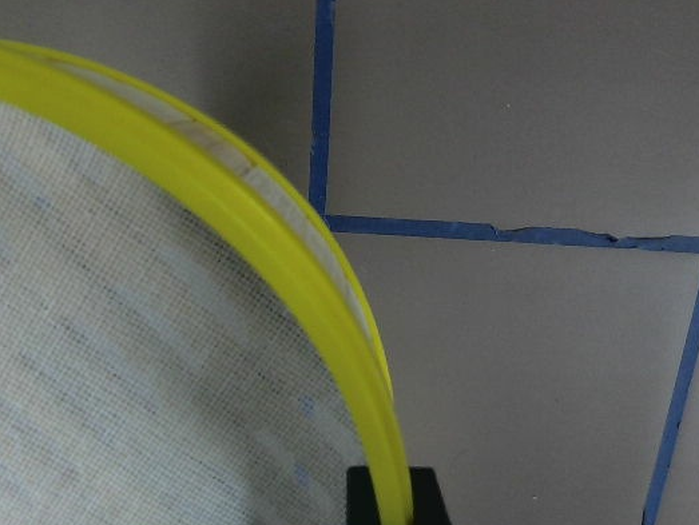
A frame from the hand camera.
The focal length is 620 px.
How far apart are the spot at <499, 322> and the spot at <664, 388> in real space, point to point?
119 millimeters
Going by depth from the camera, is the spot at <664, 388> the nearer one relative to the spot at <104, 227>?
No
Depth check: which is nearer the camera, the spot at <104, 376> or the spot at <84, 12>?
The spot at <104, 376>
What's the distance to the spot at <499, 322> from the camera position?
382 millimeters
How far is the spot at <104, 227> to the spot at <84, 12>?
245 millimeters
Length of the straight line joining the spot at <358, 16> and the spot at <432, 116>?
66 millimeters
